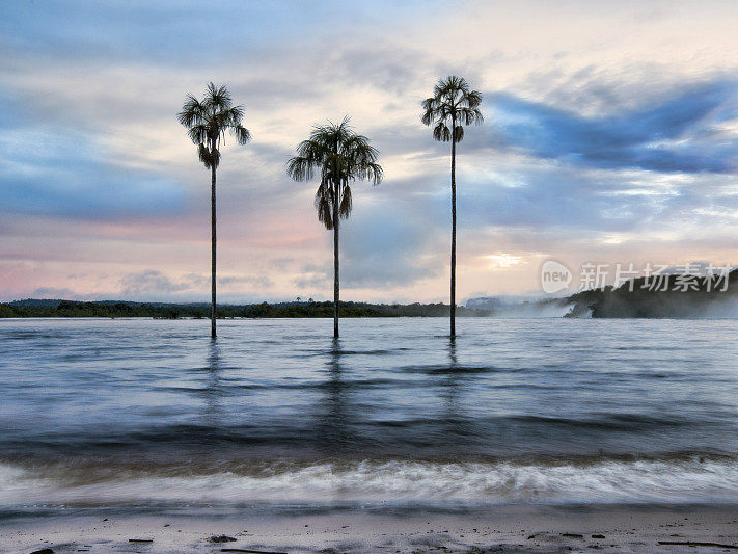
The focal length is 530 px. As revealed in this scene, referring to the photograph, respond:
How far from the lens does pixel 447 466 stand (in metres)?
7.85

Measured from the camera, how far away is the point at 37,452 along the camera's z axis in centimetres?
879

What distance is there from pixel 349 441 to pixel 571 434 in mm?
4400

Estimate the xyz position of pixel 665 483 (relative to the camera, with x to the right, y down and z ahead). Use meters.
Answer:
(3.90, 2.71, 7.01)

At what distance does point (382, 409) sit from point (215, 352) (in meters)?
21.7

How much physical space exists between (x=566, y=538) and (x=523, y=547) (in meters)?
0.51

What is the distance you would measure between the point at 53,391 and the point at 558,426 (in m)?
14.8

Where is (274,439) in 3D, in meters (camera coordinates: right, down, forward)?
(-1.75, 2.99, 9.69)

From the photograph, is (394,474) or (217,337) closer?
(394,474)

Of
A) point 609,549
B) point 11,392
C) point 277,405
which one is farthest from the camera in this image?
point 11,392

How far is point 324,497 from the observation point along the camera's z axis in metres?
6.16

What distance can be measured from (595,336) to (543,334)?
647 centimetres

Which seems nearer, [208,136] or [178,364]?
[178,364]

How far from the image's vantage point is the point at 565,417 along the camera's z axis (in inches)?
488

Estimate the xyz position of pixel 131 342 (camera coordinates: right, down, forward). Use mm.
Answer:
(-19976, 5489, 43699)

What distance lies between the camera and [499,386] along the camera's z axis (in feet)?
59.6

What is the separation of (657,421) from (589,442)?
3.34 metres

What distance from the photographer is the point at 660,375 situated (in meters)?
21.7

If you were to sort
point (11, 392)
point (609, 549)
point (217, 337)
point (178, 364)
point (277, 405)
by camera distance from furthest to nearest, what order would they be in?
point (217, 337) → point (178, 364) → point (11, 392) → point (277, 405) → point (609, 549)

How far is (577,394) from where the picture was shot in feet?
53.3

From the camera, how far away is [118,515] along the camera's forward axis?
5.32m

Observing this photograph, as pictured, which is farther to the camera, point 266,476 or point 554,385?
point 554,385

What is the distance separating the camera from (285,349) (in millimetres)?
34841
